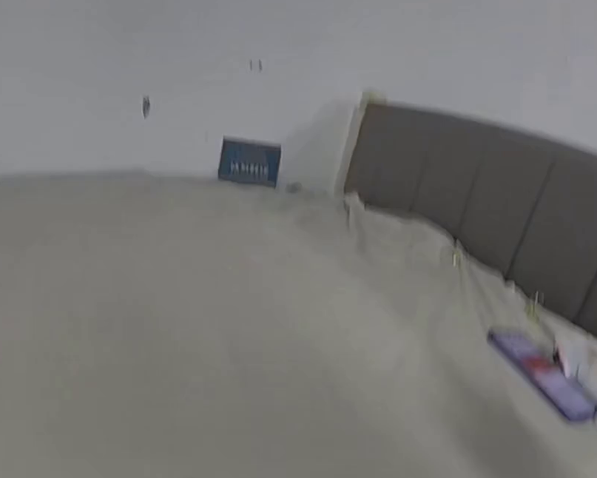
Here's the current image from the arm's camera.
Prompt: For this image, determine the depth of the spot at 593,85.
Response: I'd estimate 1719 mm.

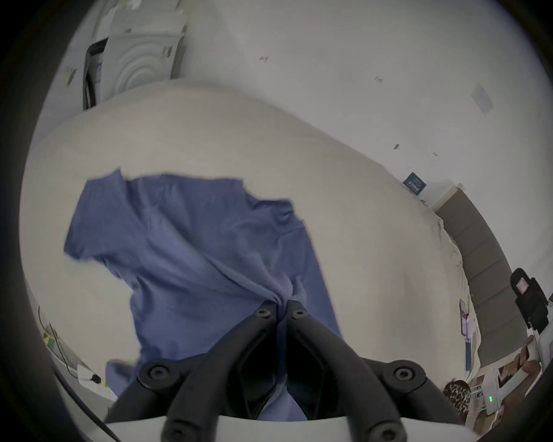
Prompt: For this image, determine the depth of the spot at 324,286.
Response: I'd estimate 260 mm.

